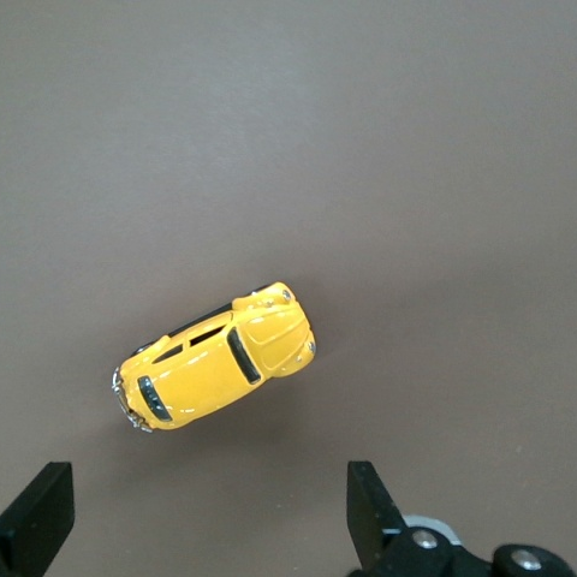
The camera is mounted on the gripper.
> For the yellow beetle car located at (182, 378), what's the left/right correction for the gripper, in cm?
1.8 cm left.
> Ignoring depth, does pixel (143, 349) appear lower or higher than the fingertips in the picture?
Higher.
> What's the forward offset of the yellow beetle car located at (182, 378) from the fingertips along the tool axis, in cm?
6.4 cm.
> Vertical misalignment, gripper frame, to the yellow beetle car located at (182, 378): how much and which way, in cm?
1.6 cm up.
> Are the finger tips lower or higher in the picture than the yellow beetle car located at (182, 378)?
Lower.
